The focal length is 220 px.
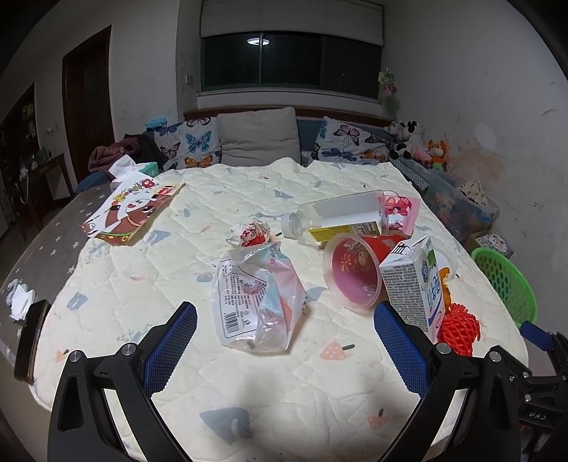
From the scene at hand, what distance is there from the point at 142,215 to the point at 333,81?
247.4 centimetres

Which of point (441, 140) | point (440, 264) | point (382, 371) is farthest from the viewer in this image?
point (441, 140)

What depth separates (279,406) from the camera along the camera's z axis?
15.9 cm

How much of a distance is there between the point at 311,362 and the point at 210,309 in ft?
0.432

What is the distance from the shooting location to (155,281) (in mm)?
272

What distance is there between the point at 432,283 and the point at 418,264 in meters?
0.047

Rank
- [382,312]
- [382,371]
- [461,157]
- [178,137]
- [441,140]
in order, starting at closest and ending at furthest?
[382,312]
[382,371]
[461,157]
[441,140]
[178,137]

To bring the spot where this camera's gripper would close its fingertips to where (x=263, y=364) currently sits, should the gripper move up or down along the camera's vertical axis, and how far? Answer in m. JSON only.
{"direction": "down", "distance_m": 0.088}

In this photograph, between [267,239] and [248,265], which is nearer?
[248,265]

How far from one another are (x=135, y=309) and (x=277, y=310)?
192 mm

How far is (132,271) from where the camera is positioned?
0.930 ft

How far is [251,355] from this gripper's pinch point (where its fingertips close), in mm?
113

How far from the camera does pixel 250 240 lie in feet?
0.970

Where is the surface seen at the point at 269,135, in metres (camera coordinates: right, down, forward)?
(-0.096, -0.763, 1.443)

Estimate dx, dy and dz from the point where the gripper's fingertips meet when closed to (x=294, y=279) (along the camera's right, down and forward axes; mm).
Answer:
(12, 5, 95)

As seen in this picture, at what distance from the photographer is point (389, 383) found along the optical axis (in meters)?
0.170

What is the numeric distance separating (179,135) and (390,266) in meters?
1.737

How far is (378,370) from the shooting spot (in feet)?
0.603

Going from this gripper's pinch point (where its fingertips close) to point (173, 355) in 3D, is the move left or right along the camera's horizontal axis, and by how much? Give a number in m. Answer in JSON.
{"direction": "left", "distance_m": 0.048}

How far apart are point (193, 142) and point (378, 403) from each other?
175.3cm

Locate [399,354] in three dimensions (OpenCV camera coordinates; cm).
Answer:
(5.0, 4.9, 7.6)

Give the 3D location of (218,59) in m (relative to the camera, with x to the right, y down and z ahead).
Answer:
(-0.730, -2.044, 1.728)

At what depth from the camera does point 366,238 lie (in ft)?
0.772

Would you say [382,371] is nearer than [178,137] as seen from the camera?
Yes

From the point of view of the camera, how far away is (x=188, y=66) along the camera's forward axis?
4.838ft

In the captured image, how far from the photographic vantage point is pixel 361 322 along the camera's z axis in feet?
0.766

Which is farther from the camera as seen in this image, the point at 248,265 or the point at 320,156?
the point at 320,156
